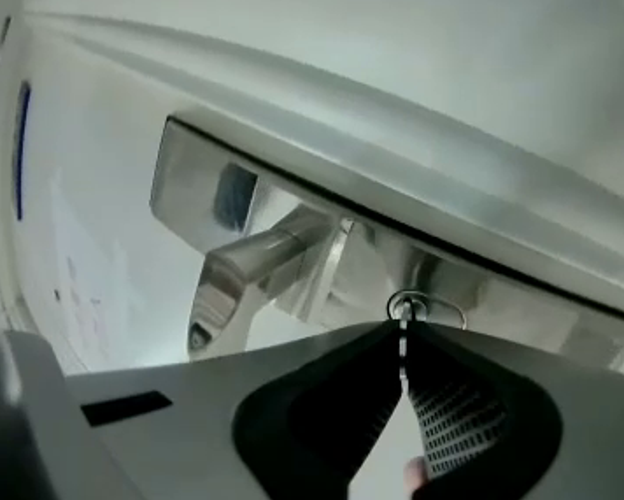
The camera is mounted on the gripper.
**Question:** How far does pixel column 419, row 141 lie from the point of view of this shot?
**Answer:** Roughly 8.3 centimeters from the viewpoint.

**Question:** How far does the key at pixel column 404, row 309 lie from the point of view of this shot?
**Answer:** Roughly 13.2 centimeters from the viewpoint.

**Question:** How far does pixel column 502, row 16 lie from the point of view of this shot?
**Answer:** Roughly 4.5 centimeters from the viewpoint.

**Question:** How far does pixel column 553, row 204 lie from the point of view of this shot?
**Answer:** Roughly 6.7 centimeters from the viewpoint.

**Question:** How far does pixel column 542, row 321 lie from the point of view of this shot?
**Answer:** Roughly 10.0 centimeters from the viewpoint.

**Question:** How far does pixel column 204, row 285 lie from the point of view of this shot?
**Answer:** Roughly 11.0 centimeters from the viewpoint.

